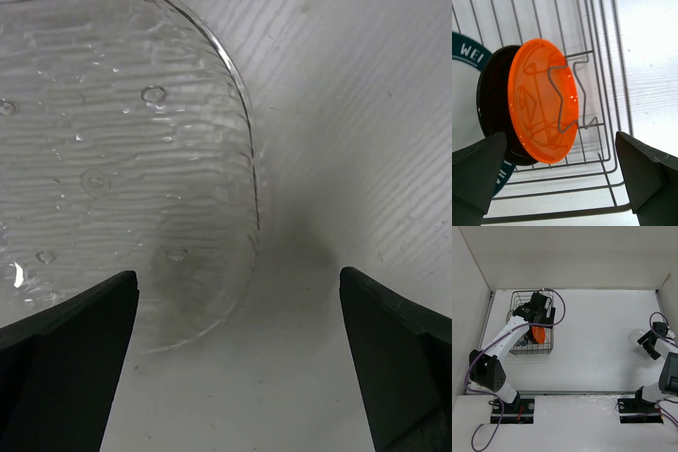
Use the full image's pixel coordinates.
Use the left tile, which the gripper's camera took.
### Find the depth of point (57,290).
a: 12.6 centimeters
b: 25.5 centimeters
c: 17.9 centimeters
c

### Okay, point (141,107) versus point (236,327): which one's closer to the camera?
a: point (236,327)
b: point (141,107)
b

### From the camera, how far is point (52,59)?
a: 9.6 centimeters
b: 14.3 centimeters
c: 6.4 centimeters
b

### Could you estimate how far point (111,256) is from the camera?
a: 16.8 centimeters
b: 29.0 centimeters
a

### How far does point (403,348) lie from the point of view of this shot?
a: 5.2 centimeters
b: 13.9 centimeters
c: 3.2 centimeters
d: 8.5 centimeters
d

